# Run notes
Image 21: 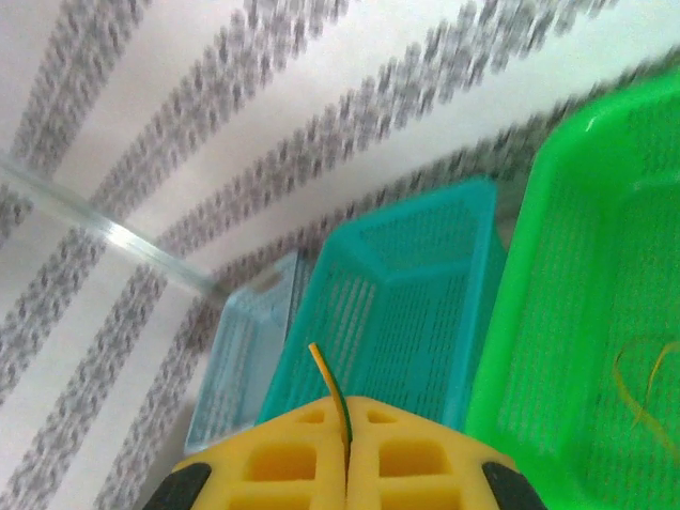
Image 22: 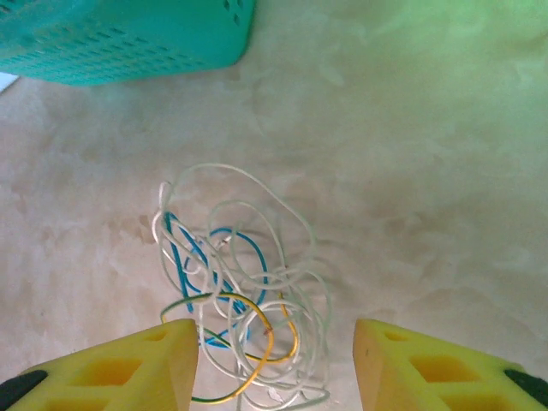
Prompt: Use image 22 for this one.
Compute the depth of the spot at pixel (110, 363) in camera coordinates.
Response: The camera is 2.8 in from the spot at pixel (110, 363).

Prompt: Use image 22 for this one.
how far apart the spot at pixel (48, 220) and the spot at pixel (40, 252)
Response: I'd say 1.2 in.

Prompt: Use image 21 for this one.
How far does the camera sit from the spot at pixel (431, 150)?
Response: It's roughly 19.6 in from the lens.

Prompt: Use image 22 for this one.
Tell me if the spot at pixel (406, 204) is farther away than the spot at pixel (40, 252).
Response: No

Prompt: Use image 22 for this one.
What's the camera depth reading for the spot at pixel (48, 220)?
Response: Roughly 11.9 in from the viewpoint.

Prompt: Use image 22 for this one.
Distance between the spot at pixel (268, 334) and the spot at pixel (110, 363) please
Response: ~4.2 in

